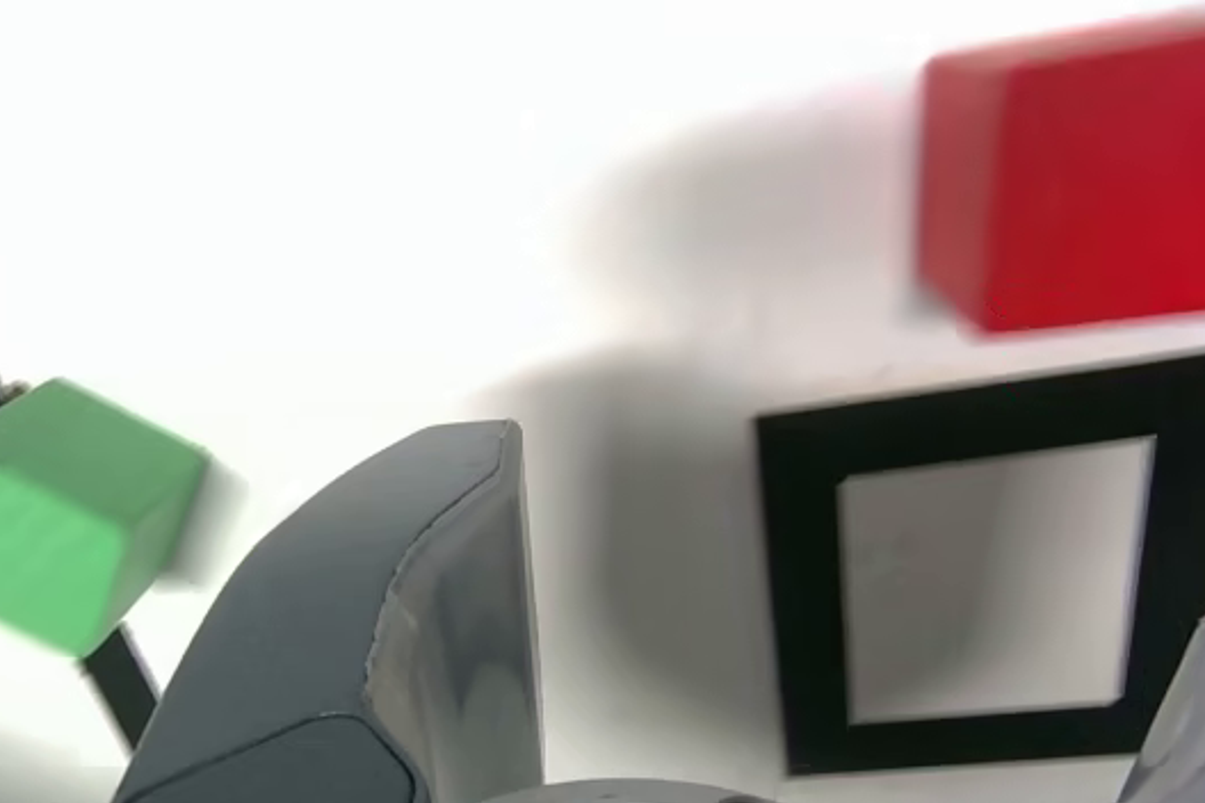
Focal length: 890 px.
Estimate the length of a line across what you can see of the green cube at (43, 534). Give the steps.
Real size ≈ 5.5 cm
Opposite edges: (2, 624), (105, 400)
Size in pixels = √((105 - 2)² + (624 - 400)²) = 247 px
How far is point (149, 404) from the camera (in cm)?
21.0
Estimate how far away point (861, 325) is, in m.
0.179
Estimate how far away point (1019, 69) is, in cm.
12.6
